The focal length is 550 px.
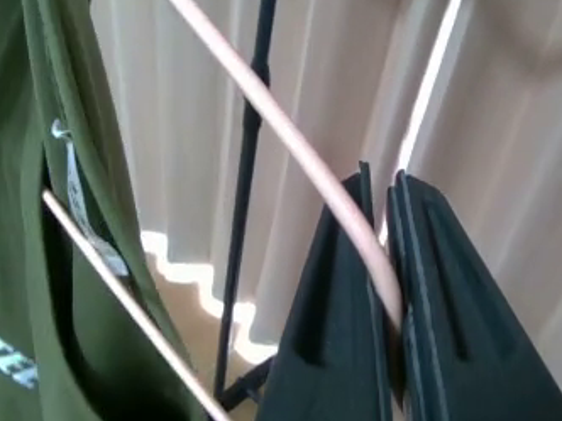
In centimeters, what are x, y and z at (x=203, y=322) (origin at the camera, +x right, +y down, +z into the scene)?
(-18.9, 28.1, 140.1)

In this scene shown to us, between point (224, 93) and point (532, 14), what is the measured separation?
1.906 feet

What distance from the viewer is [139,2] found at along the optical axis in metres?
1.040

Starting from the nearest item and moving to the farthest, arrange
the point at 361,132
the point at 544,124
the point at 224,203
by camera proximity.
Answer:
1. the point at 544,124
2. the point at 361,132
3. the point at 224,203

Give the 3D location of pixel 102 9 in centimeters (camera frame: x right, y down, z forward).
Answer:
(-35.3, -40.2, 114.1)

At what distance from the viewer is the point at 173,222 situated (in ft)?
4.214

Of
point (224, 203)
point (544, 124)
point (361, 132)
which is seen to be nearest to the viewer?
point (544, 124)

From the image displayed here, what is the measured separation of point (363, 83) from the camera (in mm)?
745

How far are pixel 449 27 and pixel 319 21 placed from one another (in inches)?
7.14

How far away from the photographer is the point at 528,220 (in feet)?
2.258

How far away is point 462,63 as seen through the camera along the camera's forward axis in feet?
2.127

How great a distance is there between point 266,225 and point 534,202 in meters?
0.564

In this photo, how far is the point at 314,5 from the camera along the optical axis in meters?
0.738

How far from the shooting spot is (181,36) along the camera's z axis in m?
0.980

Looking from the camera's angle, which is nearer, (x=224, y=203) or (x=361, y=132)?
(x=361, y=132)

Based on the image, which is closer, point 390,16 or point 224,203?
point 390,16

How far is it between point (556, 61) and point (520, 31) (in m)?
0.052

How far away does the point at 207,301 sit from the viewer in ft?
4.678

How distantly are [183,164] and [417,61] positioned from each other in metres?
0.597

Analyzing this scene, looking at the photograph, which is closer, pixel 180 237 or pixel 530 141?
pixel 530 141

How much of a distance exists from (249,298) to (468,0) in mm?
863

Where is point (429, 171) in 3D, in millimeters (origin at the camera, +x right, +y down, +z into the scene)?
(208, -54, 755)

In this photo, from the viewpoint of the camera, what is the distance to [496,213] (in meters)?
0.723
